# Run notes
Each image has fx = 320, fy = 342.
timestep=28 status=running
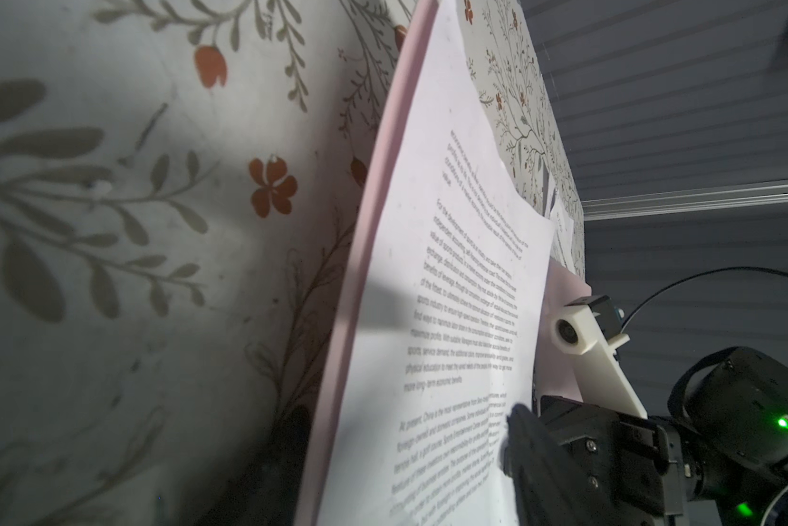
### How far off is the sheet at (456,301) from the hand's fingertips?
0.060 m.

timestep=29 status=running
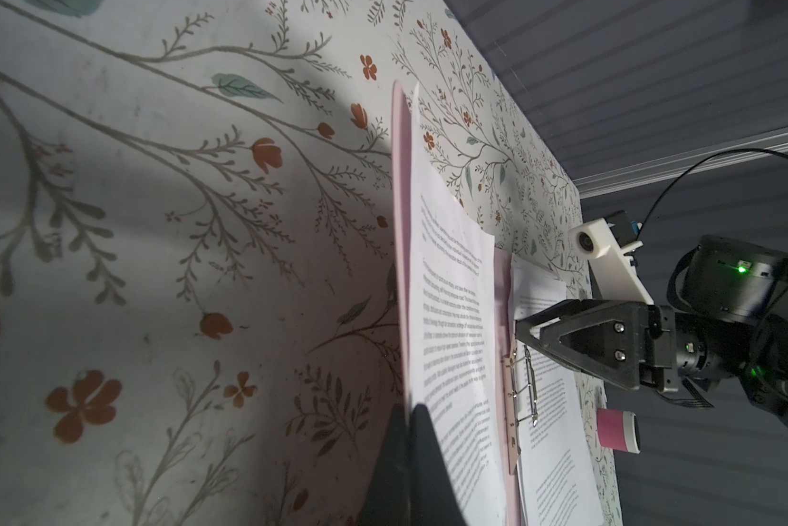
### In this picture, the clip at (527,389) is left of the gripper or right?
Right.

